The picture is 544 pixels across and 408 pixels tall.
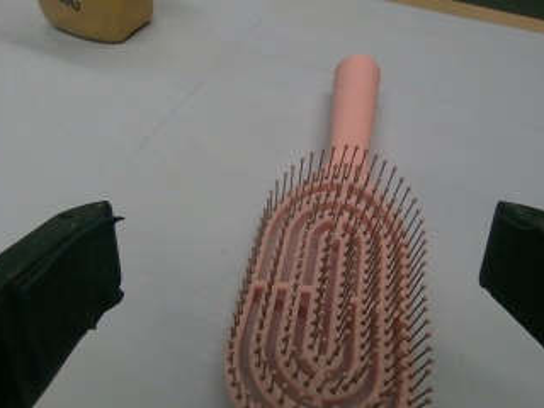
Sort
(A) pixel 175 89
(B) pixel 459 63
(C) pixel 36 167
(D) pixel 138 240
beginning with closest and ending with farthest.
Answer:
(D) pixel 138 240 → (C) pixel 36 167 → (A) pixel 175 89 → (B) pixel 459 63

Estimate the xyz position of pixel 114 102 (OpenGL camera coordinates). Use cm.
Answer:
(-10.2, 6.6, -23.8)

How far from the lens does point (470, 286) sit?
17.1 cm

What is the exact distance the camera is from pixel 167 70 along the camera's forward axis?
0.870 ft

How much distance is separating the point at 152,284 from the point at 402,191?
0.139 metres

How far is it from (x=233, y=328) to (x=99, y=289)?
8.1cm

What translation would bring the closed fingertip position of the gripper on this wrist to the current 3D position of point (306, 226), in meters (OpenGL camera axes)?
(0.007, -0.003, -0.048)

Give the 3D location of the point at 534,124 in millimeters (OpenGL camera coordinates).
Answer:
(179, 54, -252)

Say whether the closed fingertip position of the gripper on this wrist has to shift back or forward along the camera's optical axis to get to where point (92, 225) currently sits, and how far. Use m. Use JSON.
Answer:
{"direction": "back", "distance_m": 0.037}

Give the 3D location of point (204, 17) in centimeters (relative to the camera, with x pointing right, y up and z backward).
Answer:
(-5.8, 16.2, -31.9)

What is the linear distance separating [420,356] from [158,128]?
184 mm

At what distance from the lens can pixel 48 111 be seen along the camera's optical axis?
22.8cm

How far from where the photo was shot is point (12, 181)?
19.2 centimetres

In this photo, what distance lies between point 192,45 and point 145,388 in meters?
0.248

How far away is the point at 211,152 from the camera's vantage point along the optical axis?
0.215 metres

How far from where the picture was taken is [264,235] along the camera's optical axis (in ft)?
0.568

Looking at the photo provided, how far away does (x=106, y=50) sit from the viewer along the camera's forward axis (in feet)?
0.908

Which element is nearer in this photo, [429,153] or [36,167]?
[36,167]

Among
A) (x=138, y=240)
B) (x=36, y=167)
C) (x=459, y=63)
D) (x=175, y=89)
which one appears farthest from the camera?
(x=459, y=63)

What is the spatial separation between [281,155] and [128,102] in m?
0.108

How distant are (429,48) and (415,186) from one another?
0.165 meters

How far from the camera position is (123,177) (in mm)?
199

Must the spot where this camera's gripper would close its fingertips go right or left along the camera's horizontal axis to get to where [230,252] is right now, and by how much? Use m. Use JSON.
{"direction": "left", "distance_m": 0.027}

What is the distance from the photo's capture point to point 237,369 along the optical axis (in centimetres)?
13.1

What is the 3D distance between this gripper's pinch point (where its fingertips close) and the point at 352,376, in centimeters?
6.0

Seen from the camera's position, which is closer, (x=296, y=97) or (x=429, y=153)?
(x=429, y=153)

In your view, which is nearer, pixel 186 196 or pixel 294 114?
pixel 186 196
